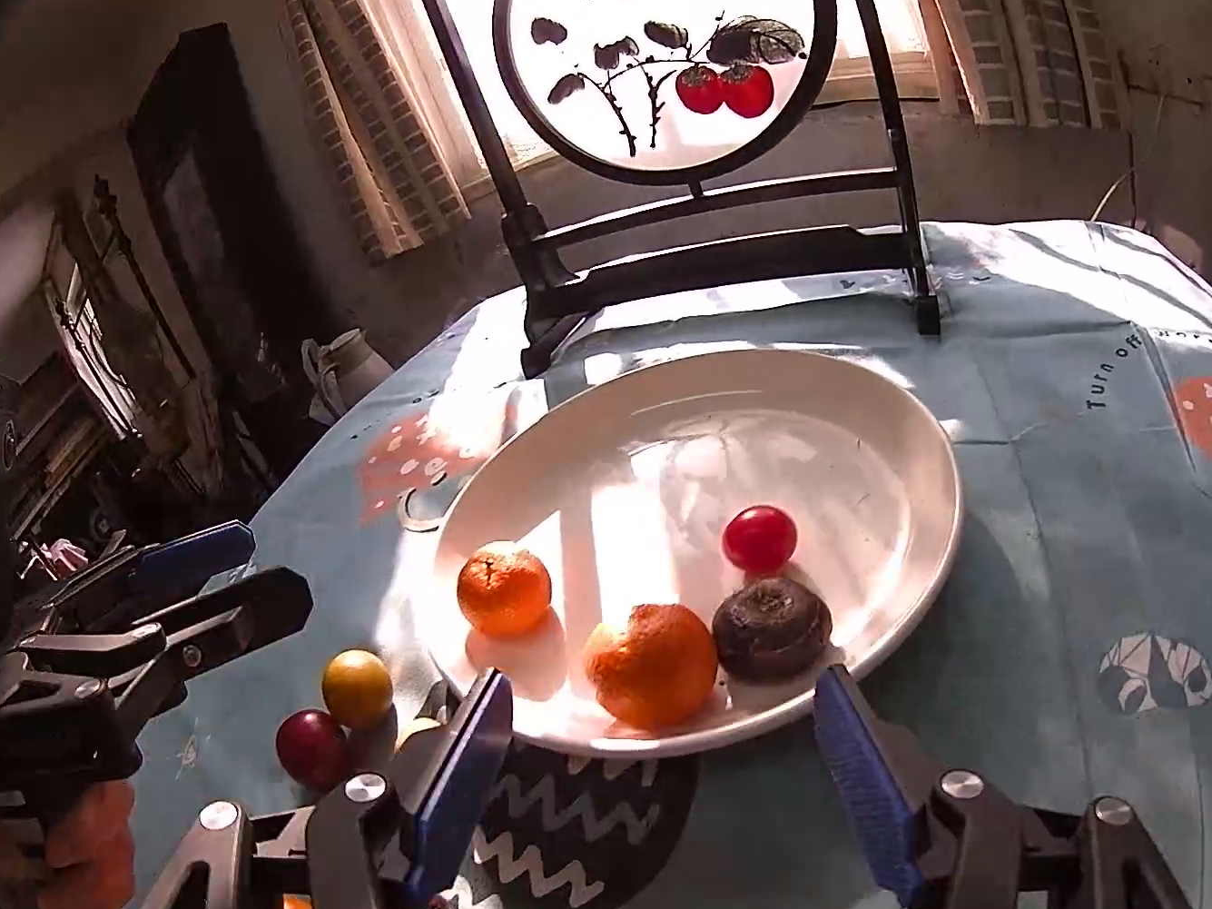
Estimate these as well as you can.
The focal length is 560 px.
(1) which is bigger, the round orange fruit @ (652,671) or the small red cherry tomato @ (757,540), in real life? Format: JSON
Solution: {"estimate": "round orange fruit"}
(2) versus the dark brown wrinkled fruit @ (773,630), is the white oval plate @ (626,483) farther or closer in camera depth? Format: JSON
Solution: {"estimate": "farther"}
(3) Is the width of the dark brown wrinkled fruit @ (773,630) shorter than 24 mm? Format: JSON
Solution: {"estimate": false}
